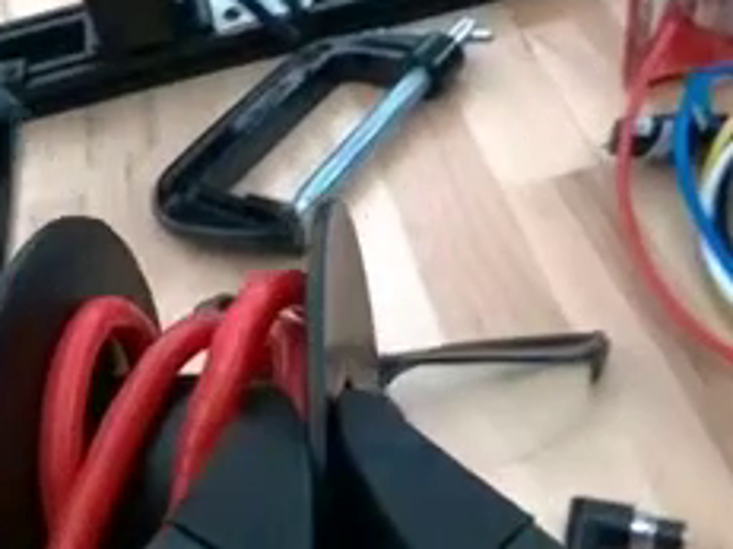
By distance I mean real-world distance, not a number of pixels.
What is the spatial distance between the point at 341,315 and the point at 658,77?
38.6 cm

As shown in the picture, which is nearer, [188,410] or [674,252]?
[188,410]

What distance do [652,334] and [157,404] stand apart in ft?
0.933

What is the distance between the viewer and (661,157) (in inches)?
16.89

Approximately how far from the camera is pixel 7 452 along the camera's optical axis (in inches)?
4.25

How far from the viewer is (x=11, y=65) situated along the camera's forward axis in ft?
1.668

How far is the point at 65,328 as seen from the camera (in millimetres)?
121

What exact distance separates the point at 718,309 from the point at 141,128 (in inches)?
10.88

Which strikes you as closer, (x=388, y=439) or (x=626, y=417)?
(x=388, y=439)

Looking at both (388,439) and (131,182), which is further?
(131,182)

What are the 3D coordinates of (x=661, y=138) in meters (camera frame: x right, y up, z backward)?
(0.111, 0.053, -0.417)

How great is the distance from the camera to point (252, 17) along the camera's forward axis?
512 millimetres

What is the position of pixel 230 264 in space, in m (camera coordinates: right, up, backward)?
(-0.058, 0.004, -0.422)

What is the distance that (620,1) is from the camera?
0.521m

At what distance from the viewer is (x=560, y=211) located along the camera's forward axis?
1.383 feet

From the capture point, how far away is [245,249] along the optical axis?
16.65 inches

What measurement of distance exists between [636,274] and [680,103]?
74mm

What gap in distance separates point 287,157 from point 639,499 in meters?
0.218

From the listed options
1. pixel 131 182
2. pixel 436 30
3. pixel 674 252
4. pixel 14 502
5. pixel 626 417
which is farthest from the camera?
pixel 436 30

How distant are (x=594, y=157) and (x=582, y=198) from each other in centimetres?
2.6

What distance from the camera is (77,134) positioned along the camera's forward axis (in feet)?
1.651

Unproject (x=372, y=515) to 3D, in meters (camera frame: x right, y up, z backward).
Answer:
(0.000, -0.019, -0.080)

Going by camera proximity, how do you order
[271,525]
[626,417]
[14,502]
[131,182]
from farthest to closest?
[131,182]
[626,417]
[14,502]
[271,525]
